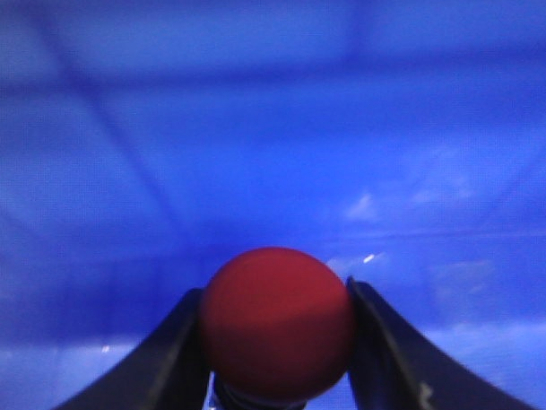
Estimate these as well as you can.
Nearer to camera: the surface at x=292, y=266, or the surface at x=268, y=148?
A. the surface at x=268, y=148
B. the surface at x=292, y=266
B.
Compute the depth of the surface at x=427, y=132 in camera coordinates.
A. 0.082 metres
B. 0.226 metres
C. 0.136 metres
C.
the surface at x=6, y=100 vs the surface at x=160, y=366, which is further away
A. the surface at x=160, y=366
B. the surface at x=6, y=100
B.
